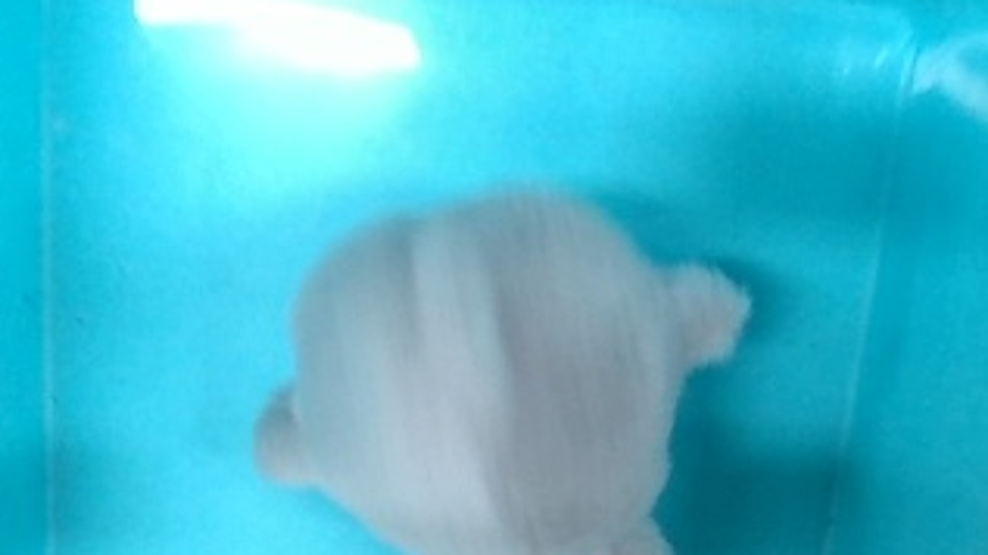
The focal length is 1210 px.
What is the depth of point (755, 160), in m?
0.312
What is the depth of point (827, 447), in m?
0.334
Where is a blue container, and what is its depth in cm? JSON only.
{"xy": [98, 73], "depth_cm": 30.8}
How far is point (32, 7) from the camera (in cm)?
29.9
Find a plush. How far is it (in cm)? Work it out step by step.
Position in the image: (497, 353)
Endpoints: (301, 298), (662, 483)
Apparent size = sqrt((662 - 301)**2 + (483 - 298)**2) = 406 px
Physical size ~ 8.6 cm
Depth = focal length * physical size / apparent size = 1210 * 8.6 / 406 = 25.6 cm
